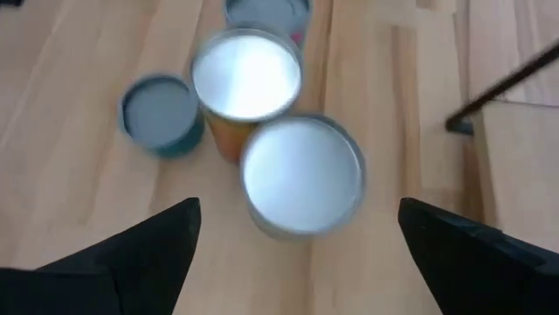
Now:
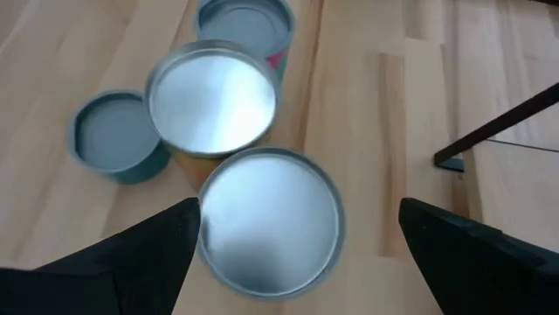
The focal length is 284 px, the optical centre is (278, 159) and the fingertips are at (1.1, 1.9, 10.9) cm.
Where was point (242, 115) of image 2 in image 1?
[272, 86]
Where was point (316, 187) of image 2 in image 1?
[340, 147]
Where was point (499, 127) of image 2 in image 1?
[504, 86]
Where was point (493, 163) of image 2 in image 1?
[502, 126]
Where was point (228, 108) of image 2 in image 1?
[260, 81]
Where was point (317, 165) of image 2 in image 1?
[340, 128]
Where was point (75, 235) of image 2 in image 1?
[128, 208]
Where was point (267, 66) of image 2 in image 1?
[292, 42]
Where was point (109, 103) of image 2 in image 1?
[150, 86]
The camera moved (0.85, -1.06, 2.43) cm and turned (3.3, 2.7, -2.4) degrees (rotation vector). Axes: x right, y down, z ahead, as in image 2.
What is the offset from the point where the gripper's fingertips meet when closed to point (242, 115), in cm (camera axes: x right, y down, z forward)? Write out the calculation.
Match in image 1: (272, 86)
Lens distortion: small
Corrected for the turn = (272, 86) rotated by (-3.3, -2.7, 2.4) degrees = (261, 103)
Shift in x = 261 - 242 = 19 px
Pixels from centre = 261 - 278 = -17 px
Depth = (focal length * move right - pixels from centre * move ahead) / shift = (284 * 0.85 - (-17) * 2.43) / 19 = (241.4 - (-41.31)) / 19 = 282.71 / 19 = 14.9 cm
Right of the camera = (x - centre x) * depth / focal length = (242 - 278) * 14.9 / 284 = -1.9 cm
Down from the camera = (y - centre y) * depth / focal length = (115 - 159) * 14.9 / 284 = -2.3 cm
From the fingertips = (right, down, depth) - fingertips = (-1.9, -2.3, 14.9) - (1.1, 1.9, 10.9) = (-3.0, -4.2, 4.0) cm
If I closed now, would that point be between the fingertips? no
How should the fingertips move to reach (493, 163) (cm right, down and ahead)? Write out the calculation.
Match in image 1: (502, 126)
Lens distortion: small
Corrected for the turn = (502, 126) rotated by (-3.3, -2.7, 2.4) degrees = (481, 152)
Shift in x = 481 - 493 = -12 px
Pixels from centre = 481 - 278 = 203 px
Depth = (focal length * move right - pixels from centre * move ahead) / shift = (284 * 0.85 - 203 * 2.43) / (-12) = (241.4 - 493.29) / (-12) = -251.89 / (-12) = 21.0 cm
Right of the camera: about 16.1 cm
Down from the camera: about 0.3 cm
From the fingertips = (right, down, depth) - fingertips = (16.1, 0.3, 21.0) - (1.1, 1.9, 10.9) = (15.0, -1.6, 10.1) cm
If I closed now, would that point be between the fingertips? no
